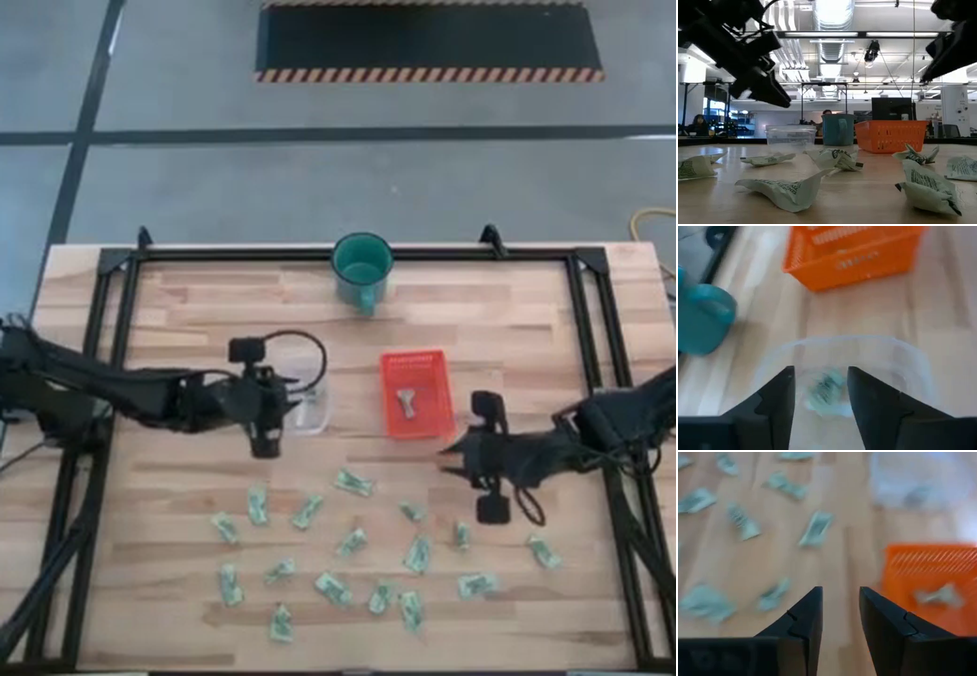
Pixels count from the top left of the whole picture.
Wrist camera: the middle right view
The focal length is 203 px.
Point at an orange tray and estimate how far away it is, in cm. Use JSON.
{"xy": [852, 254], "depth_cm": 20.4}
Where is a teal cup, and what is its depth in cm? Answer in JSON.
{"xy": [684, 316], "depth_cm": 25.7}
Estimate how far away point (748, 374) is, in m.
0.260
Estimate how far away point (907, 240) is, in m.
0.189
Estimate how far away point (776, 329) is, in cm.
27.6
